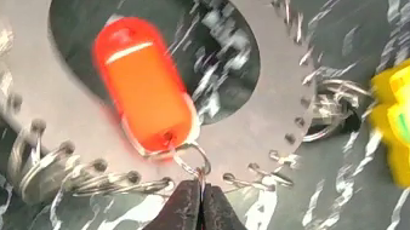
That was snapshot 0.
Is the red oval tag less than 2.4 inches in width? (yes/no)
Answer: yes
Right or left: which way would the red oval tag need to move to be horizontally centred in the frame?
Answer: right
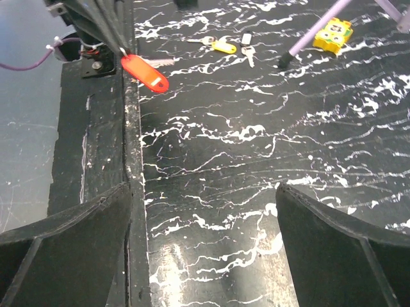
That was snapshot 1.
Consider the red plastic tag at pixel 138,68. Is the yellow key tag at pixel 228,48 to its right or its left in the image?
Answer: right
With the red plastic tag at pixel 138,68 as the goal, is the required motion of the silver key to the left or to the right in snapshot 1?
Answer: left
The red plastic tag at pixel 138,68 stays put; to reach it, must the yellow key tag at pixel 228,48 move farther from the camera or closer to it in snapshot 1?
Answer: closer
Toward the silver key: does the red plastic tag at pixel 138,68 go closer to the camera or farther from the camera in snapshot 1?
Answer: farther
